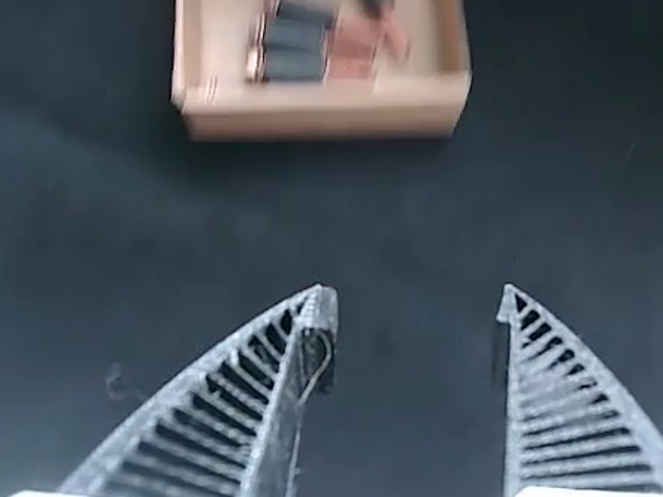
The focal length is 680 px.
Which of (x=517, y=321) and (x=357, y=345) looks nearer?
(x=517, y=321)

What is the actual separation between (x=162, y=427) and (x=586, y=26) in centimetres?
41.7

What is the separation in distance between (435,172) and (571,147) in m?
0.086

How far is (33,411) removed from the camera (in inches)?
13.56

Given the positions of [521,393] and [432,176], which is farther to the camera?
[432,176]

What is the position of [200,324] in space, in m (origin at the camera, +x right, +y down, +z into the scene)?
(-0.068, 0.039, 0.362)

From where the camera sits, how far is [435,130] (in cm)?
39.2

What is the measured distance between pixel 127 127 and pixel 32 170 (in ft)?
0.180

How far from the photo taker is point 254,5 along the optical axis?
1.348 ft

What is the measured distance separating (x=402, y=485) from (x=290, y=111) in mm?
199

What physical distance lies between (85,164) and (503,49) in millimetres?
259

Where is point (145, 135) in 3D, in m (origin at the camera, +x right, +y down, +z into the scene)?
(-0.105, -0.064, 0.385)

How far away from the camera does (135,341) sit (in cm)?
35.7

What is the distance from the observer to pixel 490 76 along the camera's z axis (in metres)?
0.412

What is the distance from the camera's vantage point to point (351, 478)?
1.123ft

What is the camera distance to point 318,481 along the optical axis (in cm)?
34.1

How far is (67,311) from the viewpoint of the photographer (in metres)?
0.358

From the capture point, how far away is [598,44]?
42.3cm

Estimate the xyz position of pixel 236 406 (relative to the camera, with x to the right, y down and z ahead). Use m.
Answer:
(-0.013, 0.023, 0.100)

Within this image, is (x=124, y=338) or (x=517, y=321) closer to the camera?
(x=517, y=321)

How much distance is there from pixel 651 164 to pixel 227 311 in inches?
10.38
